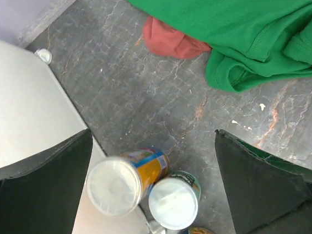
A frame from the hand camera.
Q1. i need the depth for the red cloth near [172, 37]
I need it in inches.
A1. 13.0

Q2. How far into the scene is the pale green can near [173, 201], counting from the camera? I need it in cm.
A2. 29.0

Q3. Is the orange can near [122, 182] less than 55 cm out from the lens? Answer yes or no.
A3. yes

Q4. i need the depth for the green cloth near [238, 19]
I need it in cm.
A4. 28.7

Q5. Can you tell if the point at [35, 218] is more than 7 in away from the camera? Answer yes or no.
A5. no

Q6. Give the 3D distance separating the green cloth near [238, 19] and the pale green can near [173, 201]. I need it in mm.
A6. 262

